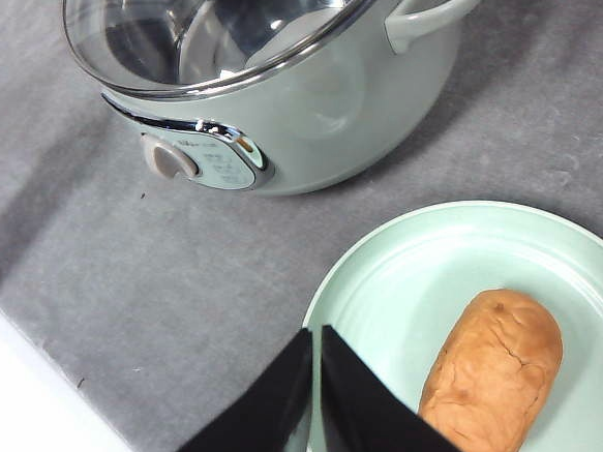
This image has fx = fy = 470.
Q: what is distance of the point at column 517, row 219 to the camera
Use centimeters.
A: 27.3 cm
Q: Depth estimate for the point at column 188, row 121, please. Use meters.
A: 0.263 m
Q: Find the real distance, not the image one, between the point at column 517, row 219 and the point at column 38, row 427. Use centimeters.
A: 37.6 cm
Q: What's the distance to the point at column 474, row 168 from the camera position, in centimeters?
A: 31.7 cm
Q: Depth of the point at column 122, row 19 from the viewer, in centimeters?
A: 34.2 cm
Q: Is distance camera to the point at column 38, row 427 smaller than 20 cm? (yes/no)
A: no
